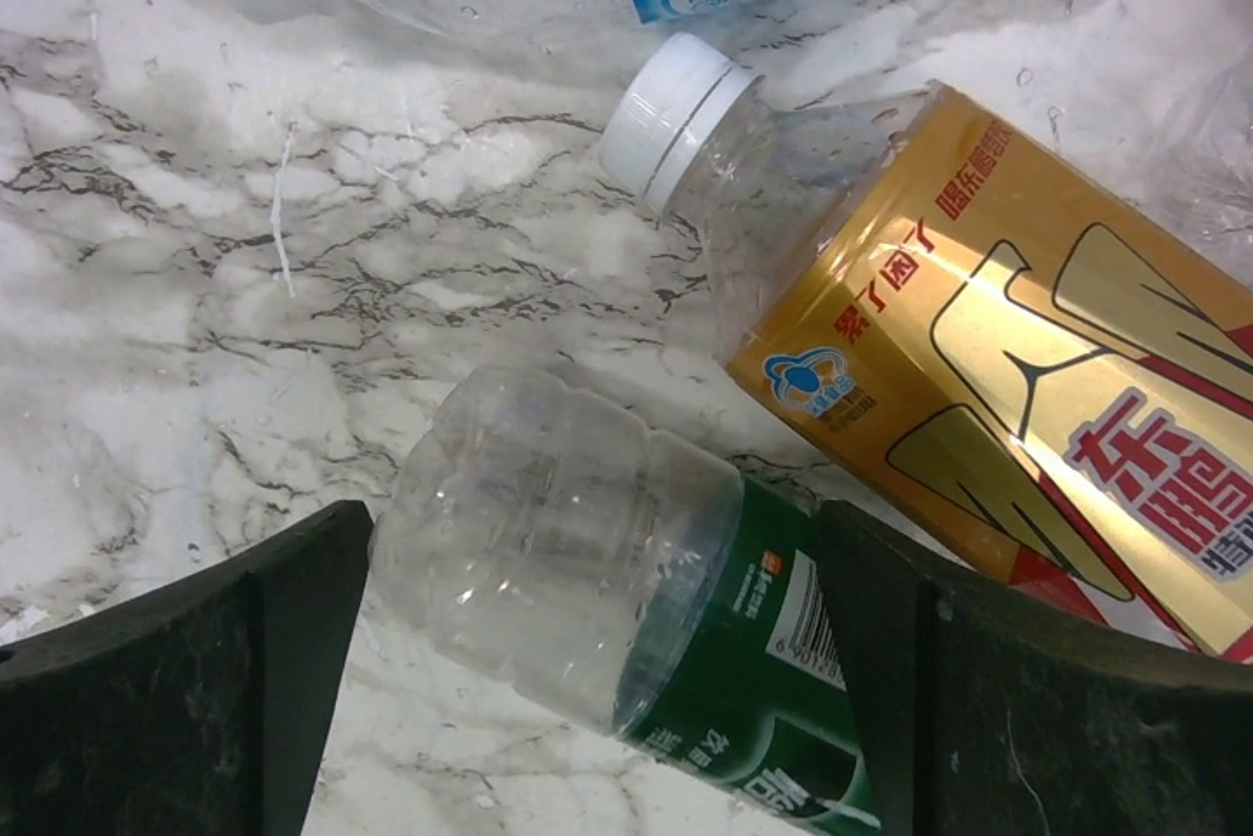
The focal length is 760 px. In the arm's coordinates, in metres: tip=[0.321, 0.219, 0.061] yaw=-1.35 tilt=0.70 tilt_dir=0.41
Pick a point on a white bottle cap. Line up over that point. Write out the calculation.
White bottle cap: pixel (691, 82)
Spot straight below the gripper: (622, 459)
Offset right in the picture: about 0.019 m
Offset up in the picture: about 0.080 m
Picture right, in the arm's axes = (cos(yaw), sin(yaw)) = (cos(-1.35), sin(-1.35)) = (0.219, -0.976)
Picture up, in the arm's axes = (-sin(yaw), cos(yaw)) = (0.976, 0.219)
Move = offset right * picture right + offset up * picture up = 0.019 * (0.219, -0.976) + 0.080 * (0.976, 0.219) = (0.082, -0.001) m
New position = tip + move = (0.321, 0.219) + (0.082, -0.001) = (0.403, 0.218) m
Length of the move = sqrt(0.082^2 + (-0.001)^2) = 0.082 m
Lined up before moving (within 0.02 m)? 0.082 >= 0.02, so no
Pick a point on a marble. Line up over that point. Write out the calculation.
Marble: pixel (235, 222)
Spot straight below the gripper: (622, 459)
Offset right in the picture: about -0.101 m
Offset up in the picture: about 0.061 m
Picture right, in the arm's axes = (cos(yaw), sin(yaw)) = (cos(-1.35), sin(-1.35)) = (0.219, -0.976)
Picture up, in the arm's axes = (-sin(yaw), cos(yaw)) = (0.976, 0.219)
Move = offset right * picture right + offset up * picture up = -0.101 * (0.219, -0.976) + 0.061 * (0.976, 0.219) = (0.037, 0.112) m
New position = tip + move = (0.321, 0.219) + (0.037, 0.112) = (0.358, 0.331) m
Length of the move = sqrt(0.037^2 + 0.112^2) = 0.118 m
Lined up before moving (within 0.02 m)? 0.118 >= 0.02, so no
